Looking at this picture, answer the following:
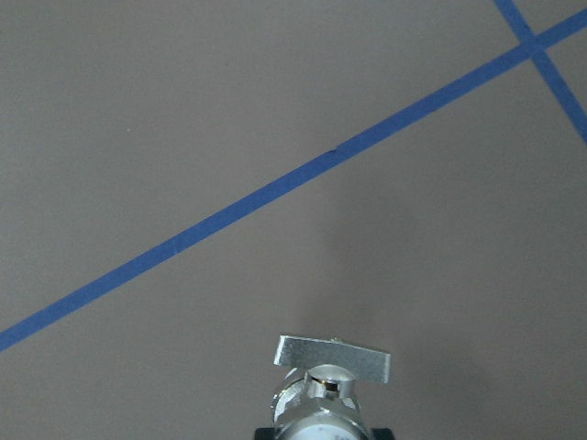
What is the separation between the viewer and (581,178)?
9.68 inches

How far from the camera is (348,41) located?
0.848ft

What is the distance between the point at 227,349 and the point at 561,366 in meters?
0.188

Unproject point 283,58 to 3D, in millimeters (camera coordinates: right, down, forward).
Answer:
(-6, -100, 259)

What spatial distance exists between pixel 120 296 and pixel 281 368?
102mm

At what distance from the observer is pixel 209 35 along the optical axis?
0.262m

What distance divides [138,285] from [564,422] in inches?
9.95

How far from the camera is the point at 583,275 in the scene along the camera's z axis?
241mm

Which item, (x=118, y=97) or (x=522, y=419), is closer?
(x=522, y=419)

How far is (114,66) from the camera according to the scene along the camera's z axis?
0.861 ft

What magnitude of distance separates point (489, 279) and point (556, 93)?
0.118 metres

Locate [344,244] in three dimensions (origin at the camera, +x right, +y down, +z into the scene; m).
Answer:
(0.030, 0.013, 0.247)

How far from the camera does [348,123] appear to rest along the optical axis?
0.254 meters

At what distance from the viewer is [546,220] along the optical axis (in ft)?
0.802

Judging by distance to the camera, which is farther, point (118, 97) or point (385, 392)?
point (118, 97)

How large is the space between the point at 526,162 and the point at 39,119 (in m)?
0.293

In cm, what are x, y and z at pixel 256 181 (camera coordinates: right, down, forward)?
(-2.2, -2.4, 25.3)

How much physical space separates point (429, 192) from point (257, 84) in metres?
0.121

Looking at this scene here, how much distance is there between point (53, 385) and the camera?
0.806 ft

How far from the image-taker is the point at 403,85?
25.5 centimetres
